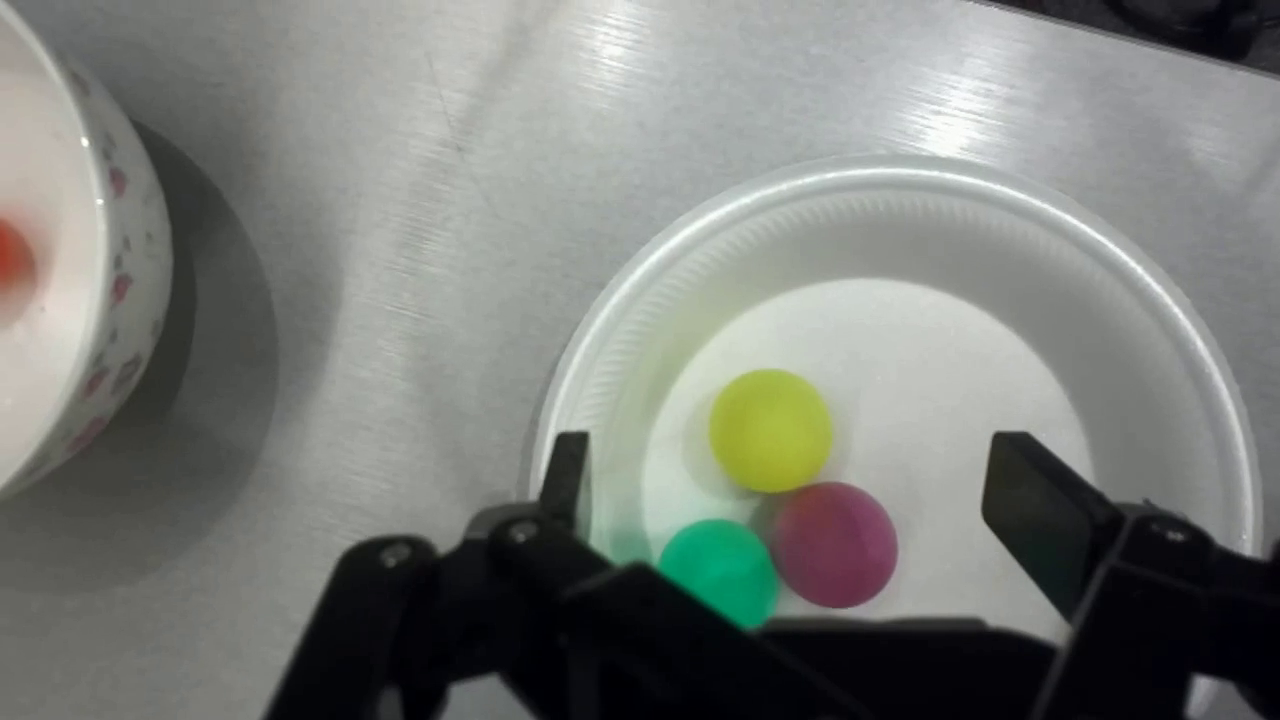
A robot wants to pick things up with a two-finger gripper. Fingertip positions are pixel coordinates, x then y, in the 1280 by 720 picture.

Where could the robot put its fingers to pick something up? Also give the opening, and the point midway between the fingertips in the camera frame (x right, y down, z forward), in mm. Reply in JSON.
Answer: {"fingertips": [[697, 479], [832, 366]], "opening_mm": 60, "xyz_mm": [41, 20, 250]}

